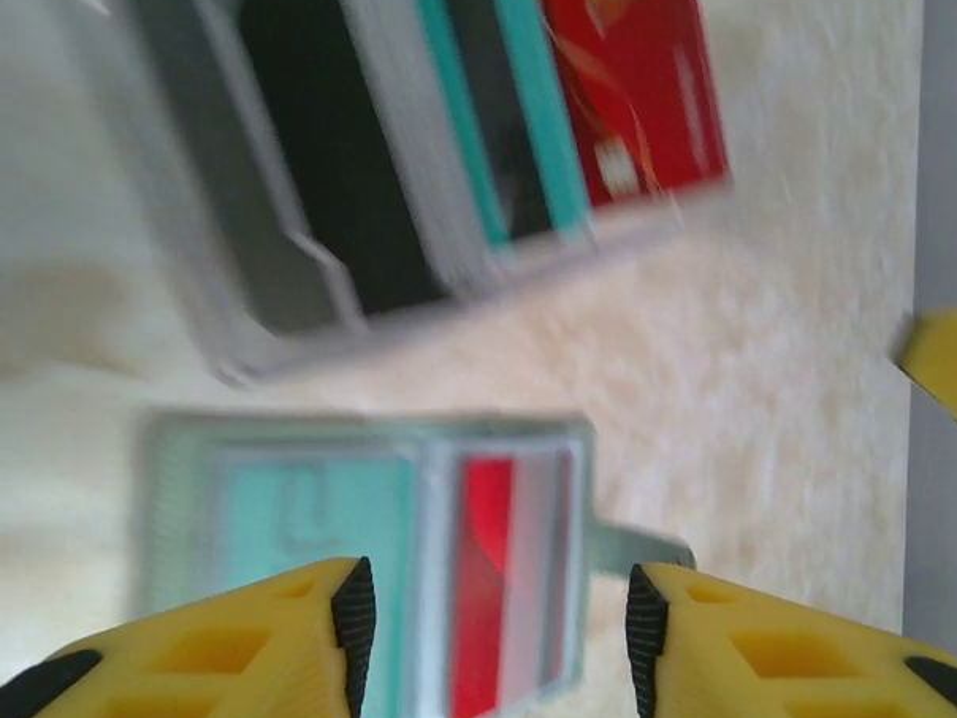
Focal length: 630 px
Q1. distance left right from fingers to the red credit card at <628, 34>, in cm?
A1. right by 3.2 centimetres

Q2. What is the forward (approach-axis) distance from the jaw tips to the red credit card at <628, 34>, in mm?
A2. 109 millimetres

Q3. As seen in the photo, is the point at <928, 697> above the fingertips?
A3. no

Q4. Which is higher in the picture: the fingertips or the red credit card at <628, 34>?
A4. the red credit card at <628, 34>

